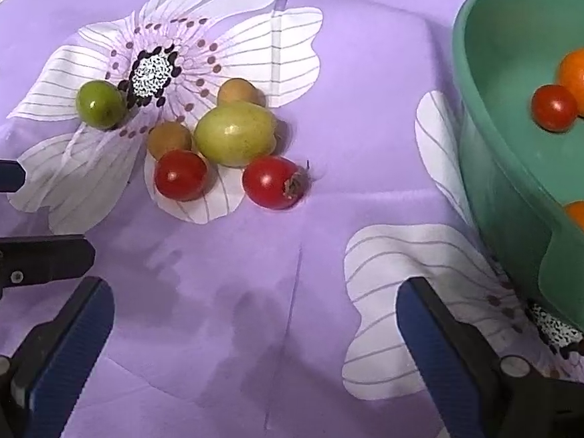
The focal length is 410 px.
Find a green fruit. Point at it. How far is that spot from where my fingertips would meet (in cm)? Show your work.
Where the fingertips would meet: at (263, 286), depth ≈ 12.9 cm
Green fruit: at (233, 135), depth ≈ 21.0 cm
Forward = object depth − fingertip depth = 21.0 − 12.9 = 8.1 cm
Right of the fingertips ≈ -1.5 cm
Down from the fingertips ≈ -5.6 cm
Straight-line distance = √(forward² + right² + down²) = √(8.1² + (-1.5)² + (-5.6)²) = 10.0 cm
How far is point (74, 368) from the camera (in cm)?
8.1
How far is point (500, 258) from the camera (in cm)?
13.7
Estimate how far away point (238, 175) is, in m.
0.223
